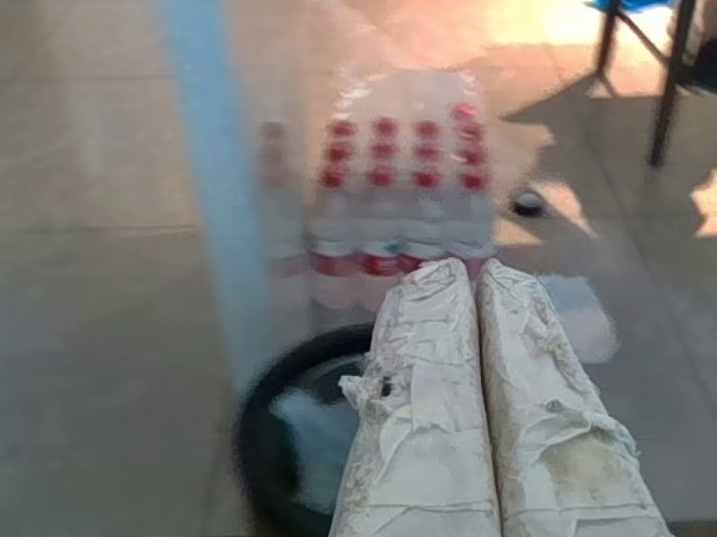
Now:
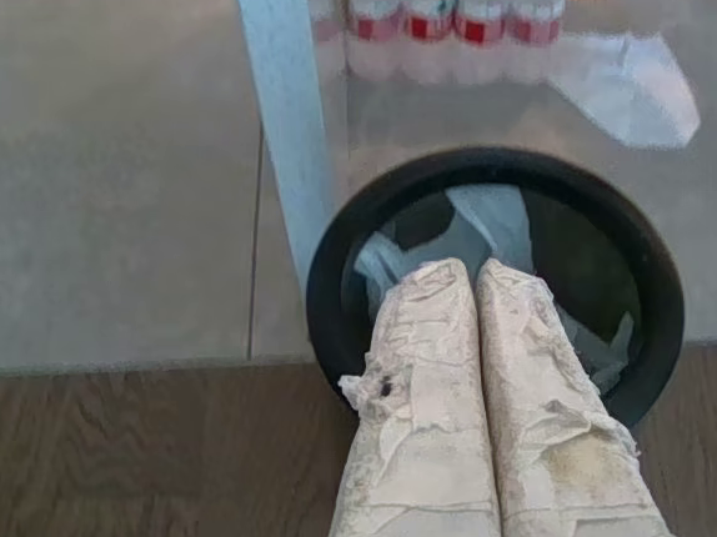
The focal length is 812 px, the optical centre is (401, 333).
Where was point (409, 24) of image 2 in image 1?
[364, 262]
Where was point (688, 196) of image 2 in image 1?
[606, 402]
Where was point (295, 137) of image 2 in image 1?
[243, 324]
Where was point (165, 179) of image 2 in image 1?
[146, 386]
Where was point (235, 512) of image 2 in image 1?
out of view
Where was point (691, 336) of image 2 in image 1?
hidden
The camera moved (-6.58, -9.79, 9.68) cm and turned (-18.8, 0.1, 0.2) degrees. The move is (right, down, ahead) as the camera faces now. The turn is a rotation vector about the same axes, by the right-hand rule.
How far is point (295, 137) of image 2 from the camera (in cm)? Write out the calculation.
Same point in image 1: (243, 324)
Lens distortion: small
With the camera's turn undone = (243, 324) rotated by (18.8, -0.1, -0.2) degrees = (231, 47)
Disparity in y = 47 - 137 = -90 px
Pixels from centre = 47 - 333 = -286 px
Depth = (focal length * move down - pixels from centre * move ahead) / disparity = (812 * (-9.79) - (-286) * 9.68) / (-90) = (-7949.48 - (-2768.48)) / (-90) = -5181 / (-90) = 57.6 cm
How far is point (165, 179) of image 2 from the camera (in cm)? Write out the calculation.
Same point in image 1: (146, 386)
Lens distortion: small
With the camera's turn undone = (146, 386) rotated by (18.8, -0.1, -0.2) degrees = (136, 115)
Disparity in y = 115 - 179 = -64 px
Pixels from centre = 115 - 333 = -218 px
Depth = (focal length * move down - pixels from centre * move ahead) / disparity = (812 * (-9.79) - (-218) * 9.68) / (-64) = (-7949.48 - (-2110.24)) / (-64) = -5839.24 / (-64) = 91.2 cm
